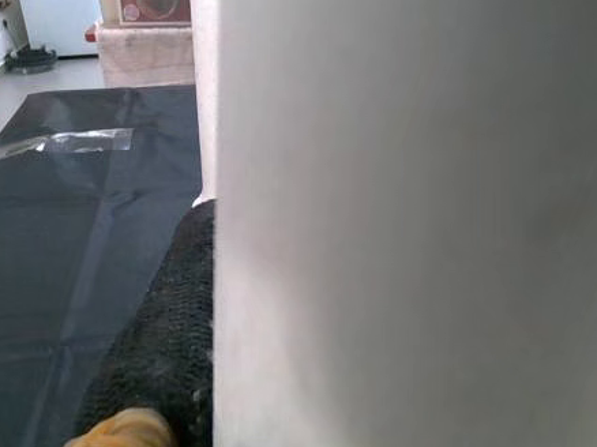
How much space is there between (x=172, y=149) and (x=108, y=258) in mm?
215

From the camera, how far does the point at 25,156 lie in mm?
606

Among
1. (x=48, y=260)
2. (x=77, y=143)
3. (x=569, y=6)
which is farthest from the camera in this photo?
(x=77, y=143)

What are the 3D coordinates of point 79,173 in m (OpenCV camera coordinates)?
(-0.229, -0.052, 0.571)

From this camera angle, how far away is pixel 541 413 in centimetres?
6.3

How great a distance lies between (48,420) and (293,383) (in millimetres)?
292

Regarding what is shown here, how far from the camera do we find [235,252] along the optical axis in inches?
2.66

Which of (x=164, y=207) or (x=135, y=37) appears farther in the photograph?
(x=135, y=37)

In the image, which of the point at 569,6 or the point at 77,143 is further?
the point at 77,143

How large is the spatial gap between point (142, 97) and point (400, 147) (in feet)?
2.578

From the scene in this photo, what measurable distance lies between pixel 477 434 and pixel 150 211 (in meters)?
0.469

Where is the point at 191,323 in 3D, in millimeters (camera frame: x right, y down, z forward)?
(-14, 13, 72)

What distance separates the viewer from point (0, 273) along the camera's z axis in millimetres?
425

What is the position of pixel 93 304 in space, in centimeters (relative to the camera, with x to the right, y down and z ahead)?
(-14.6, 5.8, 39.2)

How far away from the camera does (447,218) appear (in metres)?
0.056

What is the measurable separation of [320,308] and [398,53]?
2.8 cm

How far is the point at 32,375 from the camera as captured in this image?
33.4 cm

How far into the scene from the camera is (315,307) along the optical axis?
62 mm

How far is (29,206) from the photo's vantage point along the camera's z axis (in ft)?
1.685

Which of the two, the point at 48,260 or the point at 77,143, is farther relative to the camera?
the point at 77,143

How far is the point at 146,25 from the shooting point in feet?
4.093

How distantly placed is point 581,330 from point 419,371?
0.058 feet

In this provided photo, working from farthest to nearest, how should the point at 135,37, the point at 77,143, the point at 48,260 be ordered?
the point at 135,37, the point at 77,143, the point at 48,260
